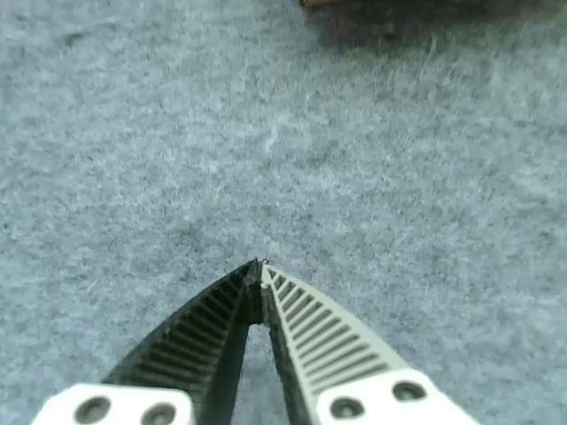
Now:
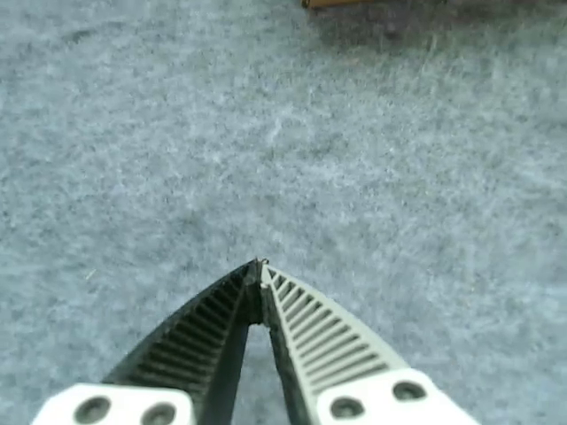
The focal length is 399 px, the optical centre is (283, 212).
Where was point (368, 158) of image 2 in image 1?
[364, 166]
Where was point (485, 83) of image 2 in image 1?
[484, 87]
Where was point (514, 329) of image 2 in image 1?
[505, 339]
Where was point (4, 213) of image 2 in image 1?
[5, 225]
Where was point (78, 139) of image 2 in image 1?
[75, 149]
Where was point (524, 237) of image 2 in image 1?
[517, 247]
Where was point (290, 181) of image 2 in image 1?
[286, 191]
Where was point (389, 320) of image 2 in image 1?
[383, 329]
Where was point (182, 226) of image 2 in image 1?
[179, 237]
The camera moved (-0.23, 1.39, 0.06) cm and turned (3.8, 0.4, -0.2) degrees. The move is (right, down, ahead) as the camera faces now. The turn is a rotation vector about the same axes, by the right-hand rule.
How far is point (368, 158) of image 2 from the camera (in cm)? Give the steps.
Same point in image 1: (364, 166)
Lens distortion: small
With the camera's turn undone = (364, 166) rotated by (-3.8, -0.4, 0.2) degrees = (361, 193)
Shift in y = 193 - 158 = 35 px
Pixels from centre = 193 - 212 = -19 px
Depth = (focal length * move down - pixels from centre * move ahead) / shift = (399 * 1.39 - (-19) * 0.06) / 35 = (554.61 - (-1.14)) / 35 = 555.75 / 35 = 15.9 cm
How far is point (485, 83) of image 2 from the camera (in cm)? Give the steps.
Same point in image 1: (484, 87)
Lens distortion: small
With the camera's turn undone = (484, 87) rotated by (-3.8, -0.4, 0.2) degrees = (477, 117)
Shift in y = 117 - 83 = 34 px
Pixels from centre = 117 - 212 = -95 px
Depth = (focal length * move down - pixels from centre * move ahead) / shift = (399 * 1.39 - (-95) * 0.06) / 34 = (554.61 - (-5.7)) / 34 = 560.31 / 34 = 16.5 cm
